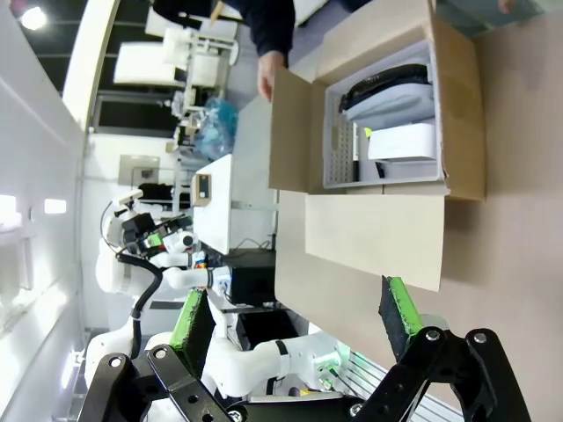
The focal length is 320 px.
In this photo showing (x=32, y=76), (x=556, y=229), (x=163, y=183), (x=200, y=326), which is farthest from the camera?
(x=163, y=183)

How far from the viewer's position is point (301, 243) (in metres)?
0.883

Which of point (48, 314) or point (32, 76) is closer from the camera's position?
point (32, 76)

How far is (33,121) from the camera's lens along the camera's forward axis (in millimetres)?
2235

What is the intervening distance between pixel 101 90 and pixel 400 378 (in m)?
5.078

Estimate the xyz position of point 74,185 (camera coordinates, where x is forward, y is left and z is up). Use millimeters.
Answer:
(3598, 2733, 425)

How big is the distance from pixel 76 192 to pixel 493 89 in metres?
4.499

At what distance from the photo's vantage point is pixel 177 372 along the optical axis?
3.41 inches

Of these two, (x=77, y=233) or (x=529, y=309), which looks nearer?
(x=529, y=309)

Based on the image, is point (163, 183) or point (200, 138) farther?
point (163, 183)

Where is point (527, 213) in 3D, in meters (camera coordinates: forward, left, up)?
(0.333, -0.320, 0.007)

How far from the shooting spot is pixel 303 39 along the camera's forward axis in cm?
262.2

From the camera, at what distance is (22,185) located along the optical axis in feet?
6.932

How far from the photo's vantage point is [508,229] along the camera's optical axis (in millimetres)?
359

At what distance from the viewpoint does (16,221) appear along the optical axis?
2.009 m

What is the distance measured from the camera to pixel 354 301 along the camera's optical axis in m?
0.664

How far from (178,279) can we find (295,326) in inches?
45.41

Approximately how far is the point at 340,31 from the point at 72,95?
4.418 metres

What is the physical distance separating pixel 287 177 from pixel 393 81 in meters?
0.286

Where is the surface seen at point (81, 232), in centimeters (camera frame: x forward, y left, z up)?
(389.2, 281.3, -20.1)

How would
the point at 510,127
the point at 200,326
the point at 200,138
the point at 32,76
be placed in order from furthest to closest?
1. the point at 200,138
2. the point at 32,76
3. the point at 510,127
4. the point at 200,326

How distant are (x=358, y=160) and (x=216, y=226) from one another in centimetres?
132.2

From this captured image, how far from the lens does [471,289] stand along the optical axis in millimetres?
409
